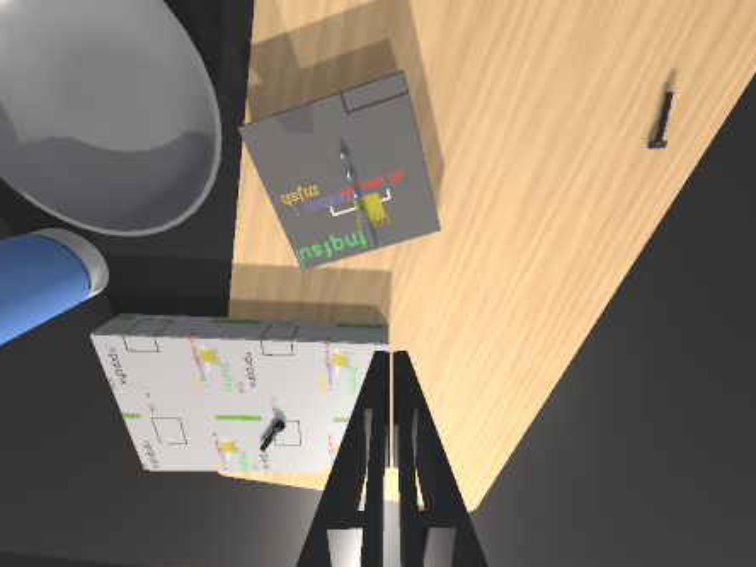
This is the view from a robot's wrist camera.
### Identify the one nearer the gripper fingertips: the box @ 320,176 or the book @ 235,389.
the box

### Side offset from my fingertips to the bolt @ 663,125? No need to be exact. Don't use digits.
right seventeen centimetres

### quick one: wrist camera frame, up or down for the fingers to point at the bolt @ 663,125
up

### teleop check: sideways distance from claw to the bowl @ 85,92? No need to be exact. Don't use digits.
left eighteen centimetres

